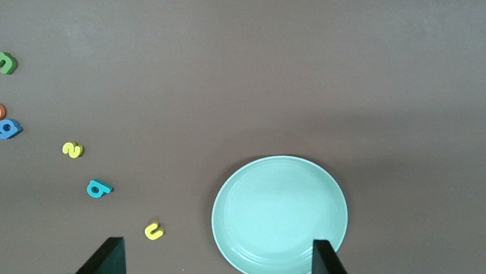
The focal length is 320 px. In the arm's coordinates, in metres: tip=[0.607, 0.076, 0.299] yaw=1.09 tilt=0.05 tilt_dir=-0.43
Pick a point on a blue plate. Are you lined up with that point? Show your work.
Blue plate: at (279, 203)
Spot straight below the gripper: (232, 136)
Error right in the image ≈ 0.070 m
Error up in the image ≈ -0.103 m
Image right, in the arm's axes = (cos(yaw), sin(yaw)) = (cos(1.09), sin(1.09)) = (0.462, 0.887)
Image up, in the arm's axes = (-sin(yaw), cos(yaw)) = (-0.887, 0.462)
Move = error right × image right + error up × image up = 0.070 × (0.462, 0.887) + (-0.103) × (-0.887, 0.462) = (0.124, 0.015) m
New position = tip + move = (0.607, 0.076) + (0.124, 0.015) = (0.731, 0.091) m
Length of the move = √(0.124² + 0.015²) = 0.125 m
Lined up (within 0.02 m)? 0.125 ≥ 0.02, so no
